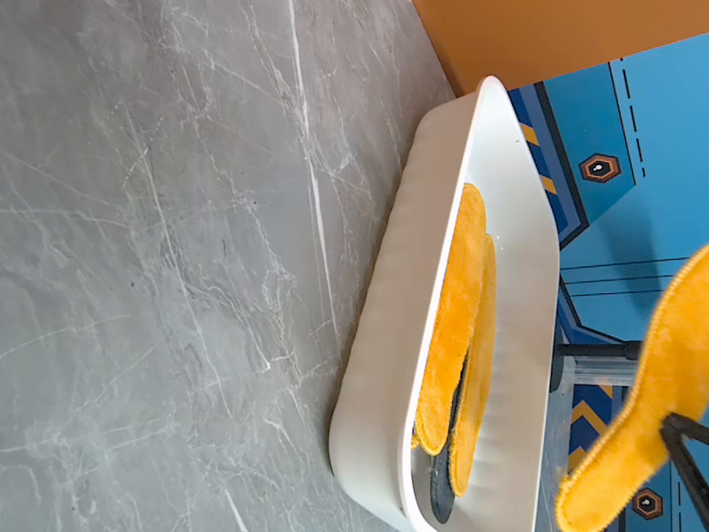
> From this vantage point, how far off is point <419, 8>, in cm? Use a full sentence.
From the viewpoint of this photo, point <419, 8> is 51.6 cm away.
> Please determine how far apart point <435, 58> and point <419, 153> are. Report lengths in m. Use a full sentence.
The distance separating point <435, 58> and point <419, 153> is roughly 0.139 m.
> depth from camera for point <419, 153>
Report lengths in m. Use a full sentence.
The camera is separated from point <419, 153> by 0.425 m.
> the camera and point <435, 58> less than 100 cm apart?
Yes.
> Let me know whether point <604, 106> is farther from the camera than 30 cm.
Yes.
